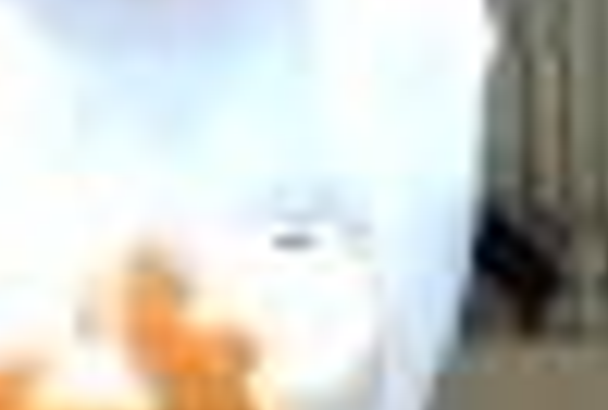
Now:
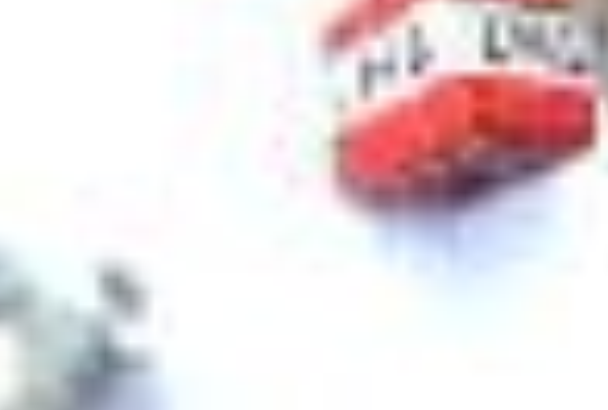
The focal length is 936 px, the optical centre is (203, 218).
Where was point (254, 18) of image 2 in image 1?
out of view
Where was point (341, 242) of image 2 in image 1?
out of view
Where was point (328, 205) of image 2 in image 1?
out of view
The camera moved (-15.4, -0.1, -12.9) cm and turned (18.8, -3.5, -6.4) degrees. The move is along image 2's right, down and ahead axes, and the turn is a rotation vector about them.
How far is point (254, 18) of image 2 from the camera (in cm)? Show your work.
In image 1: out of view, so can't triangulate
Depth ≈ 51.0 cm
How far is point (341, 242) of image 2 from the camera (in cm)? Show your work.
In image 1: out of view, so can't triangulate
Depth ≈ 48.7 cm
